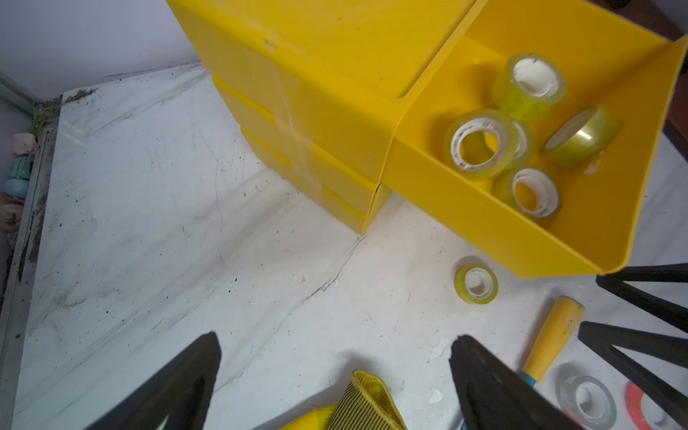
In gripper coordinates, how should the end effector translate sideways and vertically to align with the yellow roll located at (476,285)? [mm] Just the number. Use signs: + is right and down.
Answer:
(+181, +135)
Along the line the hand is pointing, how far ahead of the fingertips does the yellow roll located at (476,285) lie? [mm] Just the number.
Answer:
178
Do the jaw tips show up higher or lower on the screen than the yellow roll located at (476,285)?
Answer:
lower
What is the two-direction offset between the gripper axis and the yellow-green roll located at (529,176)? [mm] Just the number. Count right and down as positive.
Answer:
(+147, -26)
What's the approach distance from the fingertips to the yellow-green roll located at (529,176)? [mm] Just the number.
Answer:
116
